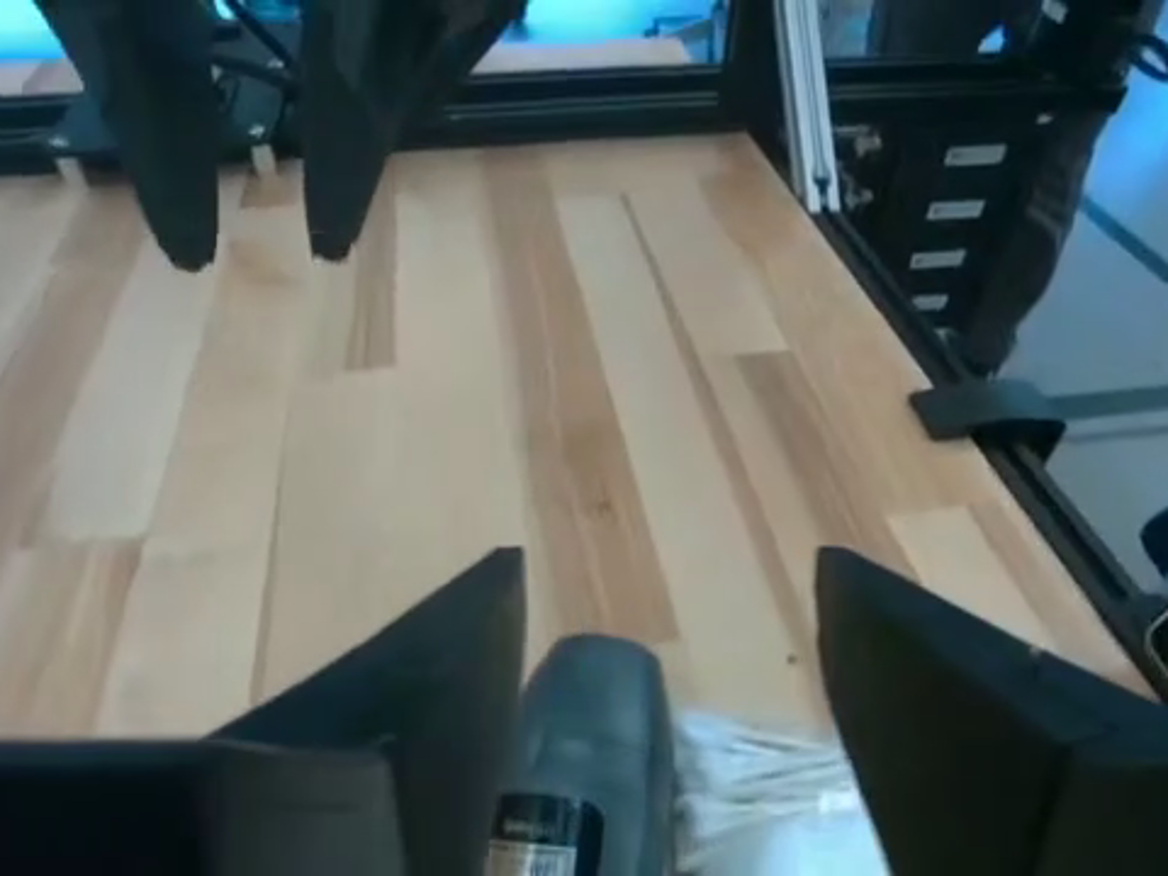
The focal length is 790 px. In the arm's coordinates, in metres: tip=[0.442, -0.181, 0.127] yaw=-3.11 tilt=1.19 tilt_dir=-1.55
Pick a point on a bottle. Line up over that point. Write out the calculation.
Bottle: pixel (582, 755)
Going straight down, the gripper lands at: (653, 850)
Gap right in the image ≈ -0.016 m
Gap up in the image ≈ 0.019 m
Image right, in the arm's axes = (cos(yaw), sin(yaw)) = (cos(-3.11), sin(-3.11)) = (-1.000, -0.032)
Image up, in the arm's axes = (-sin(yaw), cos(yaw)) = (0.032, -1.000)
Move = gap right · image right + gap up · image up = -0.016 · (-1.000, -0.032) + 0.019 · (0.032, -1.000) = (0.017, -0.018) m
Target = tip + move = (0.442, -0.181) + (0.017, -0.018) = (0.459, -0.199) m
Length of the move = √(0.017² + (-0.018)²) = 0.025 m
Lined up before the move (within 0.02 m)? 0.025 ≥ 0.02, so no
